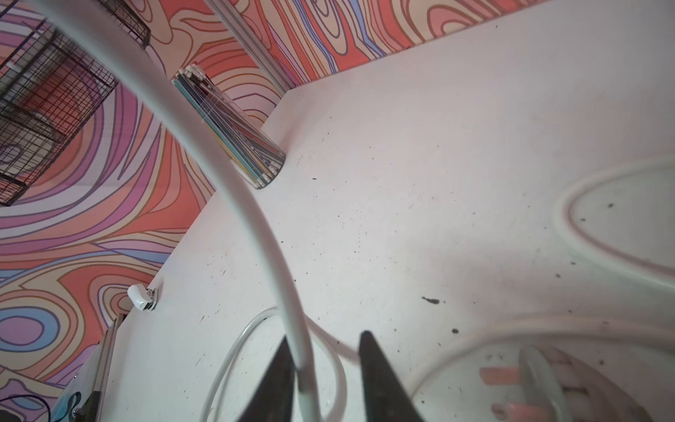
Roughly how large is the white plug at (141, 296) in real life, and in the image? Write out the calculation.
Physical size ≈ 4.8 cm
Opposite edges: (141, 284), (141, 310)
Apparent size = 310 - 284 = 26 px
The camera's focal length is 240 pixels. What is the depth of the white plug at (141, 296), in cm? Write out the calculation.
Distance from the camera = focal length × physical size / apparent size = 240 × 4.8 / 26 = 44.3 cm
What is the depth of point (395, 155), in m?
0.254
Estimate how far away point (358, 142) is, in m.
0.311
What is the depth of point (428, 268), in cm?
17.1
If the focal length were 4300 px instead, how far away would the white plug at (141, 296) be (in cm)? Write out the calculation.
Distance from the camera = focal length × physical size / apparent size = 4300 × 4.8 / 26 = 793.8 cm
